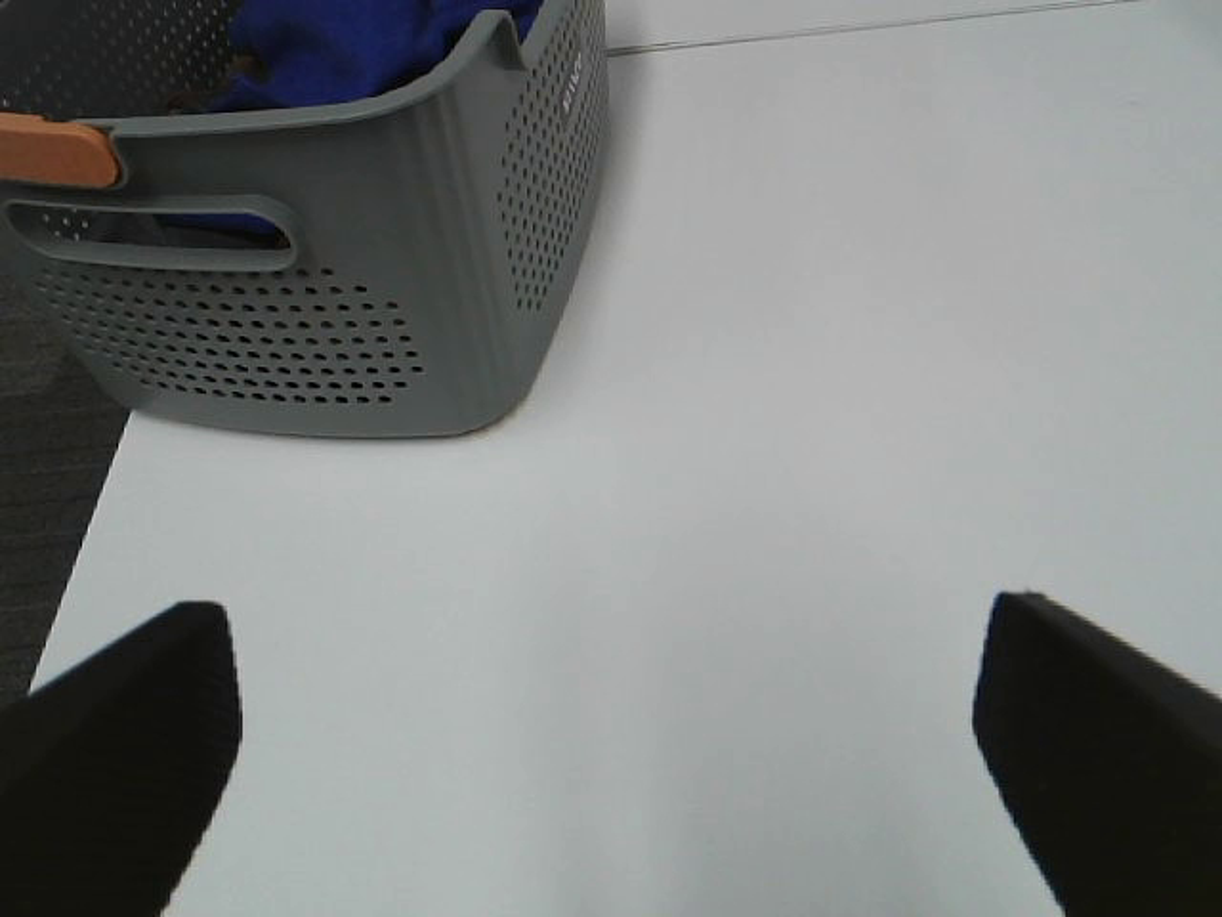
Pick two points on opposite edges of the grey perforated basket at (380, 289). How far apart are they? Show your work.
Physical span ≈ 28.6 cm
Opposite edges: (65, 333), (598, 190)
Span in the image = √((598 - 65)² + (333 - 190)²) = 552 px
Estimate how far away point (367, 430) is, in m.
0.460
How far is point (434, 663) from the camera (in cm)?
39.1
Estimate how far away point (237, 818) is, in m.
0.357
